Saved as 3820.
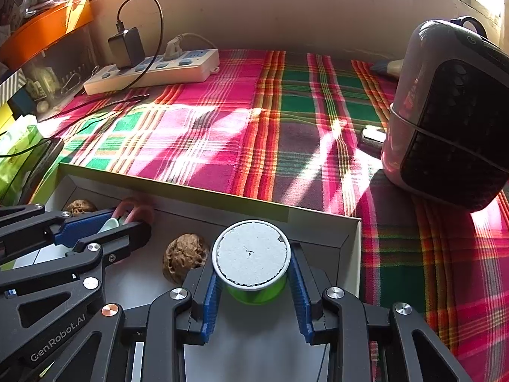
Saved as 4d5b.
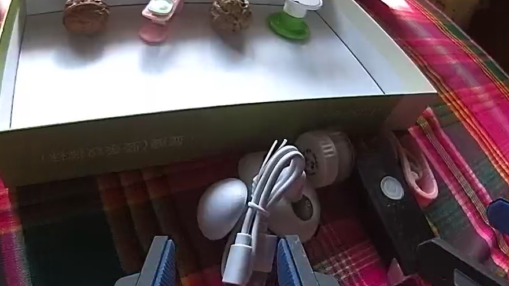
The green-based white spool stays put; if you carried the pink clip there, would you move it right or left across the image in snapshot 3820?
right
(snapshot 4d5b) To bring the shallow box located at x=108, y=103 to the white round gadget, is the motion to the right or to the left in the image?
right
